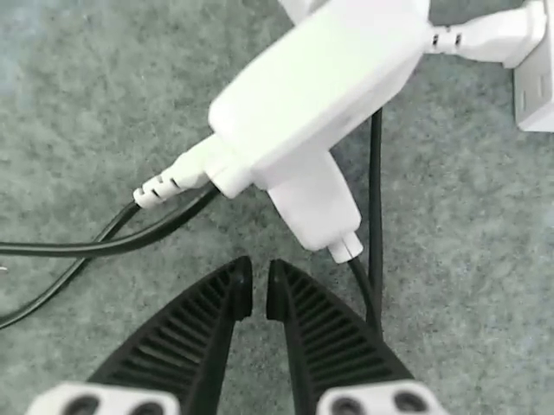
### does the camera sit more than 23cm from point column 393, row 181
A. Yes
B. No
B. No

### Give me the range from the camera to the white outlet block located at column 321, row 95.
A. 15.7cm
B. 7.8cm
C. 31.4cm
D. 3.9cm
B. 7.8cm

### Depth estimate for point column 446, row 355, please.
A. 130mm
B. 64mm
A. 130mm

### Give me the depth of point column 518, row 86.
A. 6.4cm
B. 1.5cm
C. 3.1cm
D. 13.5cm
D. 13.5cm

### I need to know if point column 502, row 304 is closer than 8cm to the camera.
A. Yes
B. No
B. No

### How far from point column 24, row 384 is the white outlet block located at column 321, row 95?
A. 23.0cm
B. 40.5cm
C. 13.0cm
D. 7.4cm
C. 13.0cm

